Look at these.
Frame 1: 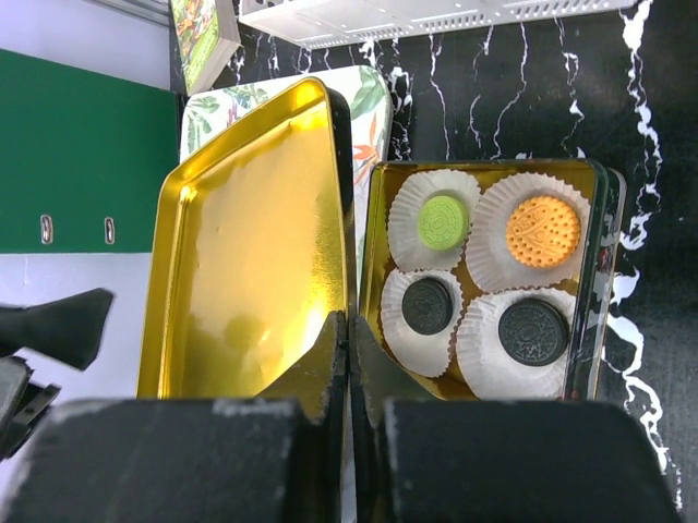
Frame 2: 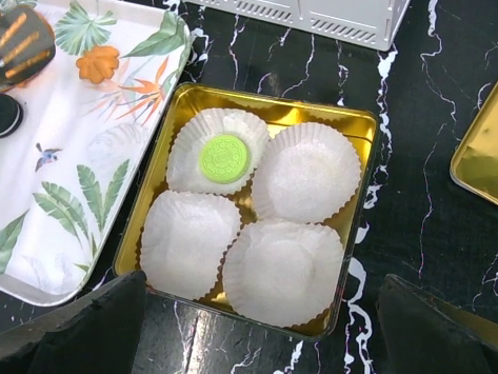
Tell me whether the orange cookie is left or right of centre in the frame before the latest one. right
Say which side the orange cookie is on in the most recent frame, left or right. left
